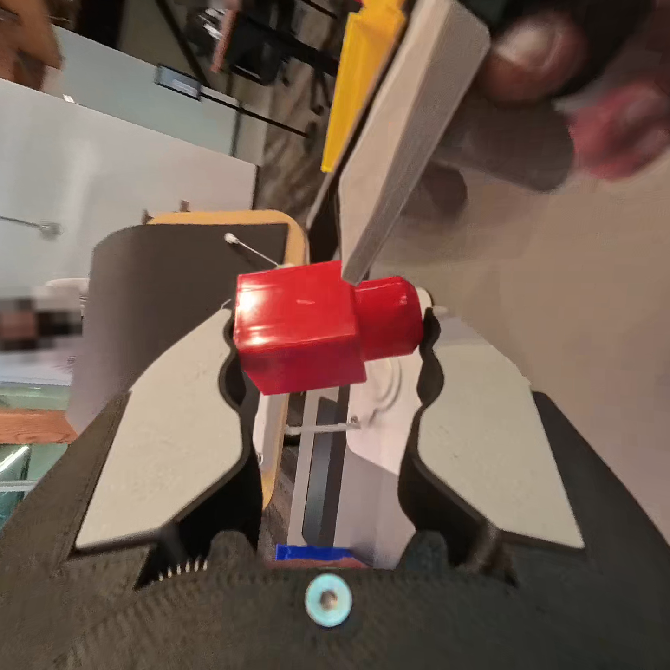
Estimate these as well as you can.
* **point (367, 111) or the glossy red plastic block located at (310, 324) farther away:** point (367, 111)
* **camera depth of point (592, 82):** 0.100 meters
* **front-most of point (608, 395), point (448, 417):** point (448, 417)
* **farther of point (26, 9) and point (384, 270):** point (26, 9)
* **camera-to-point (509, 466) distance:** 0.071 meters
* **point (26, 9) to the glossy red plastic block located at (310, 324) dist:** 7.585 meters
